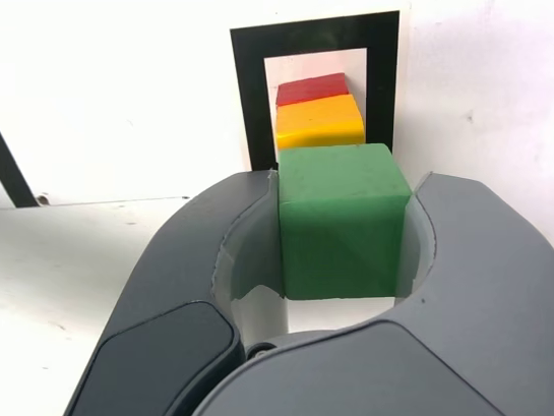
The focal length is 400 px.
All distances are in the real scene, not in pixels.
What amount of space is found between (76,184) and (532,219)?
34.0 cm

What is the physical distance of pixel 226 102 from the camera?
25.5 centimetres

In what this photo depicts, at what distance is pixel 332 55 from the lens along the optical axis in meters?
0.24

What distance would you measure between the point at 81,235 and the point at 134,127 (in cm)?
11.1

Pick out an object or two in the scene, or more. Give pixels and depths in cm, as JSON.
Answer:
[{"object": "red cube", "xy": [310, 90], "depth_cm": 22.9}, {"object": "yellow cube", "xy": [320, 126], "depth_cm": 18.1}]

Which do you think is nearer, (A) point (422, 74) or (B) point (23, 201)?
(A) point (422, 74)

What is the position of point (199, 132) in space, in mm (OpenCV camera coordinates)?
(-52, -50, 267)

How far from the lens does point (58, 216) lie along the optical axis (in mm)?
309

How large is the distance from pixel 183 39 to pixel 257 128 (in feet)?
0.23

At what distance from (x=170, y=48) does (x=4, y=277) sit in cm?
26.1

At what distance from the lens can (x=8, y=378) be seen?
43.2 cm

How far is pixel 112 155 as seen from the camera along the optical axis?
278 millimetres

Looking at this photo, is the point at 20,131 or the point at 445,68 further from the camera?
the point at 20,131

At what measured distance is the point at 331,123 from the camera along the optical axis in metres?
0.18

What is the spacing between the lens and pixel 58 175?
0.946ft

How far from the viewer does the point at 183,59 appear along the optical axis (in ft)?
0.79

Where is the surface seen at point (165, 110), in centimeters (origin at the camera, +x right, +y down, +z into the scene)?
(-7.3, -6.4, 25.9)

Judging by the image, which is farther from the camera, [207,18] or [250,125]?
[250,125]
